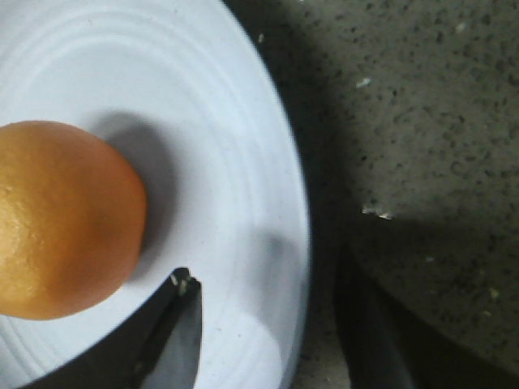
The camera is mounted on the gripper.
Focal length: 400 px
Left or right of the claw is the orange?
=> left
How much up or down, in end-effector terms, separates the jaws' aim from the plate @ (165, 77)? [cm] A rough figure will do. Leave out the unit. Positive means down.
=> -5
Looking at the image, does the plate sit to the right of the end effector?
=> No.
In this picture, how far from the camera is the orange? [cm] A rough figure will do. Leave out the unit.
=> 13
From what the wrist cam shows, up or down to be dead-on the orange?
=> up
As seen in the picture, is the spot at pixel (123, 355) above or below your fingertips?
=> Below.
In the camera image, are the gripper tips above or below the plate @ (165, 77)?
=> Below.
